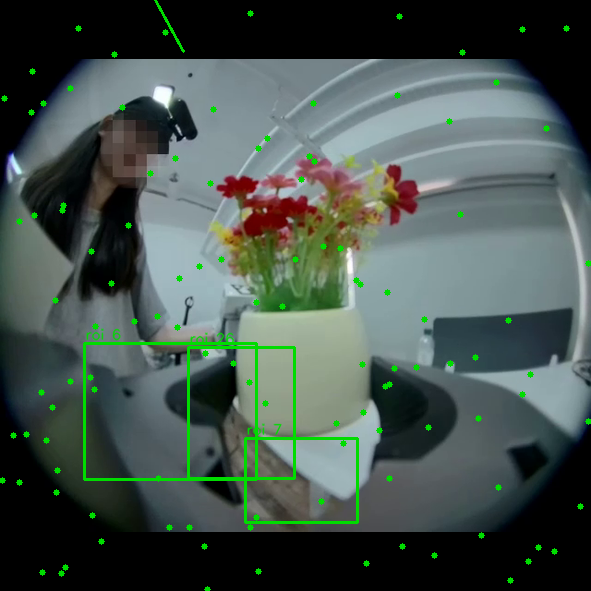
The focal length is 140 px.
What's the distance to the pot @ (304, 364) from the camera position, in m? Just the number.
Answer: 0.05
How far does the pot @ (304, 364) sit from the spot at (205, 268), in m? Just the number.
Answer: 3.37
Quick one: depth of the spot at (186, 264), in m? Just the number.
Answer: 2.42
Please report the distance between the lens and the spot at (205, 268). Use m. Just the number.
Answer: 2.70
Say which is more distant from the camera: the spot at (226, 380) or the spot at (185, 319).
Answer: spot at (185, 319)
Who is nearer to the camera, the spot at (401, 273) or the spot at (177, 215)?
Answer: spot at (401, 273)
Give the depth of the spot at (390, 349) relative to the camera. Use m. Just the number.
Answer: 0.79
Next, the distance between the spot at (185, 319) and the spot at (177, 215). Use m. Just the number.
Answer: 2.40
